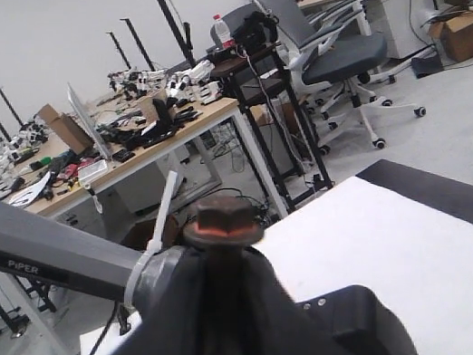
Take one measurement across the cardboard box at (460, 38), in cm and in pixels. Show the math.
Real size ≈ 30.4 cm
Edges: (454, 17), (467, 59)
Size in the image = √((467 - 454)² + (59 - 17)²) = 44 px
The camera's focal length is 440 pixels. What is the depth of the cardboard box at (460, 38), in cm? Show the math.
Depth = focal length × real size / size in the image = 440 × 30.4 / 44 = 304.0 cm
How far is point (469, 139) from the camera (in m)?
2.211
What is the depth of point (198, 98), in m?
2.145
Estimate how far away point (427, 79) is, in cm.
314.5
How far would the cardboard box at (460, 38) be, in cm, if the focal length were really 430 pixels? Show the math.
Depth = focal length × real size / size in the image = 430 × 30.4 / 44 = 297.1 cm
